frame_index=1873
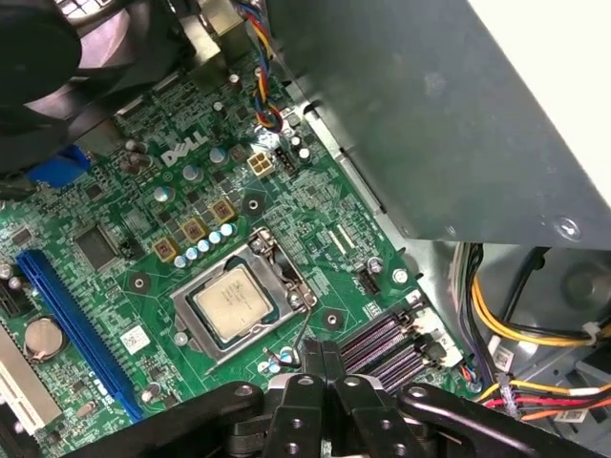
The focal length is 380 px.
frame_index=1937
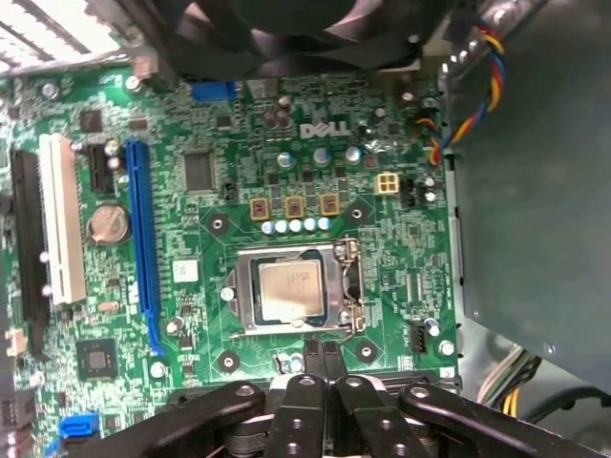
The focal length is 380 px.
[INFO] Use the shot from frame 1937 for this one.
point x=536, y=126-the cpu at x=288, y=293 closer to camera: Point x=536, y=126
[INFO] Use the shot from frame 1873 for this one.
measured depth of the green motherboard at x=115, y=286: 20.6 cm
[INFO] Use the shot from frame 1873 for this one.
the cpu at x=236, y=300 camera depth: 19.9 cm
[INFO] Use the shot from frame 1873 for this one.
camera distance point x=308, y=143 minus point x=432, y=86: 11.5 cm
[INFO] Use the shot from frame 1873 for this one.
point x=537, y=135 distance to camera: 6.8 cm
